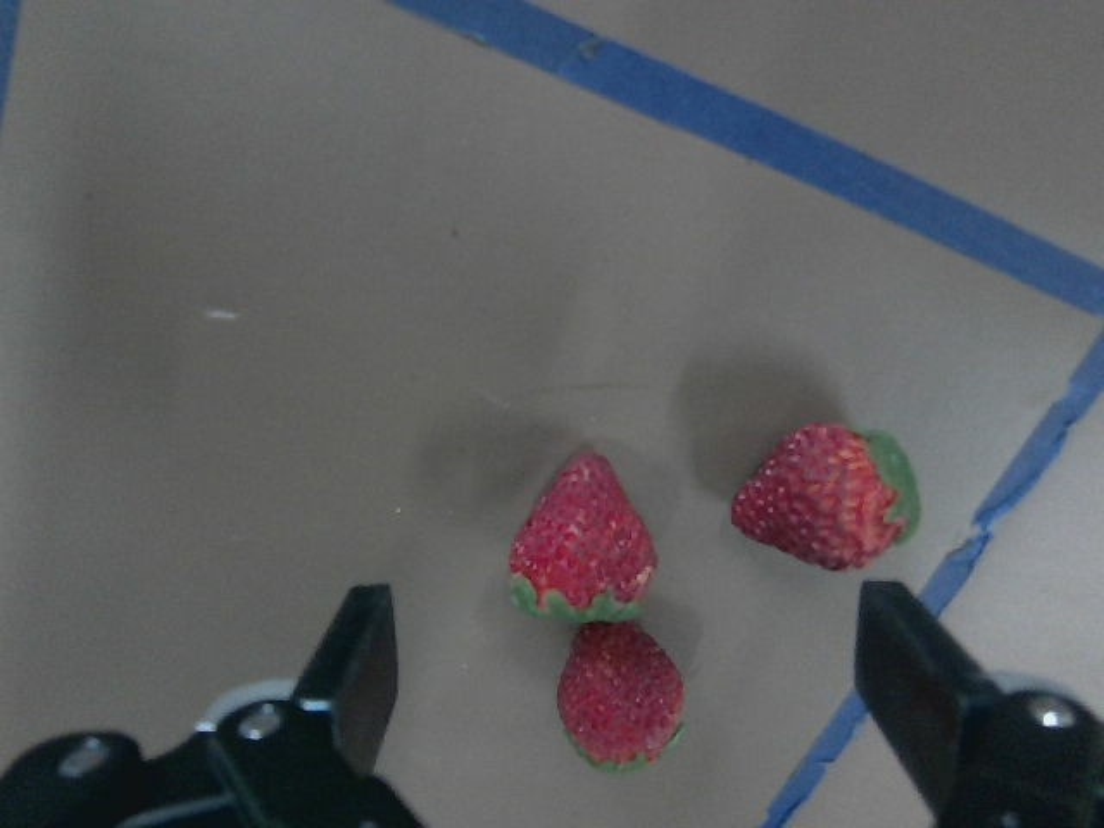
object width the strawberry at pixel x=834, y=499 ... 3.4 cm.
